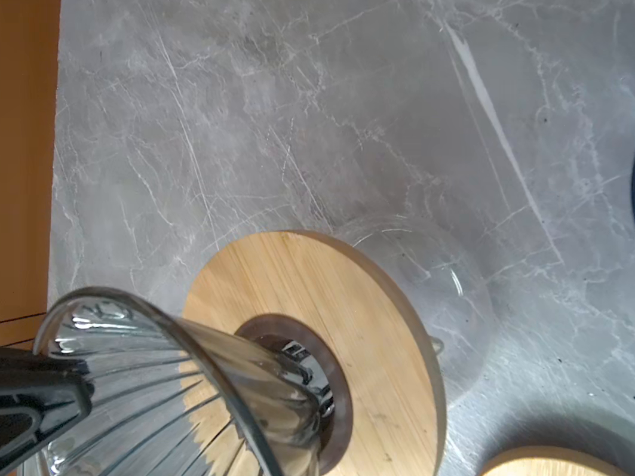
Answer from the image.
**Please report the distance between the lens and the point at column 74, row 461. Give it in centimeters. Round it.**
14 centimeters

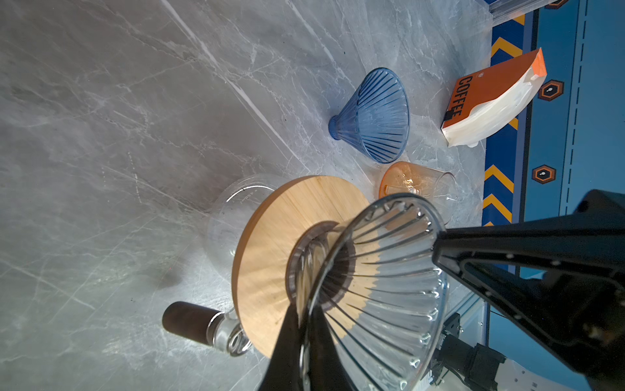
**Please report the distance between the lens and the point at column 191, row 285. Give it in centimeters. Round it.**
22 centimeters

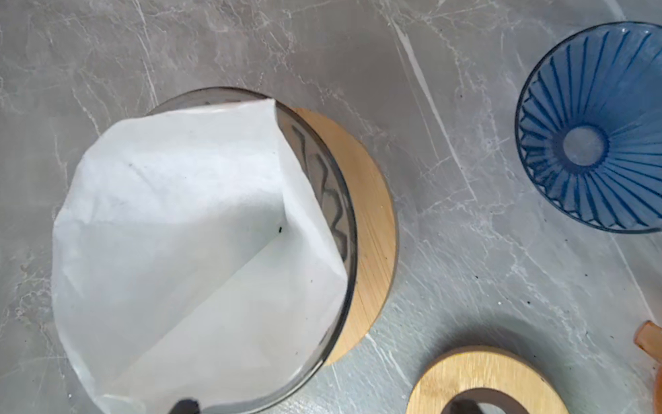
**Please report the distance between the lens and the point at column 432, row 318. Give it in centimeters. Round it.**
32 centimeters

